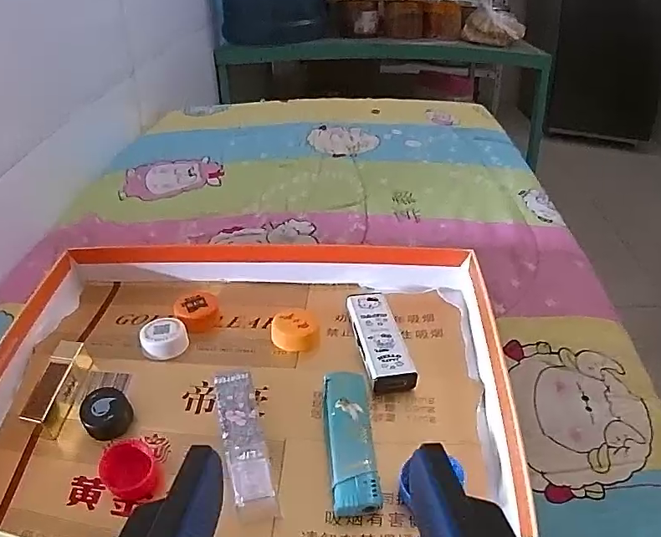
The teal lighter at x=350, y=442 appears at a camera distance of 9.4 inches.
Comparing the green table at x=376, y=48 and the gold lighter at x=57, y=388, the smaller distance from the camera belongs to the gold lighter.
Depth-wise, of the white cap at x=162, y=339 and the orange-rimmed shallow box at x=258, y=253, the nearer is the white cap.
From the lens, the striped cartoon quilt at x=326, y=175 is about 20.7 inches away.
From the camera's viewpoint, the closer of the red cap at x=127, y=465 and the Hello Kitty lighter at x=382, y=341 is the red cap.
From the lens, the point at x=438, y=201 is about 18.8 inches away.
